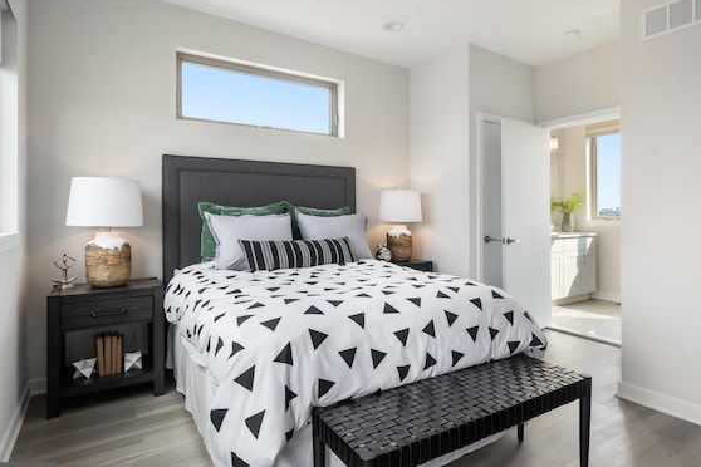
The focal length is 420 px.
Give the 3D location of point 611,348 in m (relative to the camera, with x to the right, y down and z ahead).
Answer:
(2.25, 0.99, 3.53)

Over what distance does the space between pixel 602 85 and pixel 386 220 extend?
2.26 metres

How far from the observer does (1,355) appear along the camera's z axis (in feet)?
6.78

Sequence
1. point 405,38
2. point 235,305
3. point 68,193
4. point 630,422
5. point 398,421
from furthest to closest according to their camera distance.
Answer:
point 405,38
point 68,193
point 630,422
point 235,305
point 398,421

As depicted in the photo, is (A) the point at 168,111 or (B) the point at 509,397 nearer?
(B) the point at 509,397

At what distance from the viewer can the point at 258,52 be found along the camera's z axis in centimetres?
352

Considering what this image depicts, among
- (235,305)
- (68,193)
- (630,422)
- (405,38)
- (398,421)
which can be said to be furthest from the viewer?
(405,38)

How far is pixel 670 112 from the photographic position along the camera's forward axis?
237 centimetres

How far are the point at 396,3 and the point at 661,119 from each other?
6.39 feet

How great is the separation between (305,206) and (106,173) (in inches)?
58.7

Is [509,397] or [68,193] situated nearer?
[509,397]

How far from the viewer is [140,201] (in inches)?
111

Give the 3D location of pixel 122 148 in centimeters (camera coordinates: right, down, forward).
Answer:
(-161, -60, 303)

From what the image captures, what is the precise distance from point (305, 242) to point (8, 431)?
5.99 feet

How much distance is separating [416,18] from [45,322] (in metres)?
3.42

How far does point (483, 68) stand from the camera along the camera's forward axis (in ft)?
12.5

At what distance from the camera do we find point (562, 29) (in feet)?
11.2

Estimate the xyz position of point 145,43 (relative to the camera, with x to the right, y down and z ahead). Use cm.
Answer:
(-149, -139, 309)

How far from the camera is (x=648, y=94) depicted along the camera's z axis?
8.10ft

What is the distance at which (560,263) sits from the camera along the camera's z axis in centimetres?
498

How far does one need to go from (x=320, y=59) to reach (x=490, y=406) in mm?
3281

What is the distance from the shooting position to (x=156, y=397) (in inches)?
110

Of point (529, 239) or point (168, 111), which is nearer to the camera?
point (168, 111)
